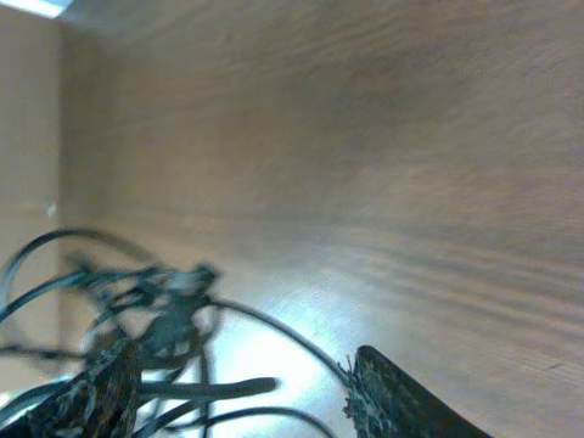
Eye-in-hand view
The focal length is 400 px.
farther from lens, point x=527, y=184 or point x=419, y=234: point x=419, y=234
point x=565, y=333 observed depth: 0.219m
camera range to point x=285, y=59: 0.351m
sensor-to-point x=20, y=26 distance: 0.760m
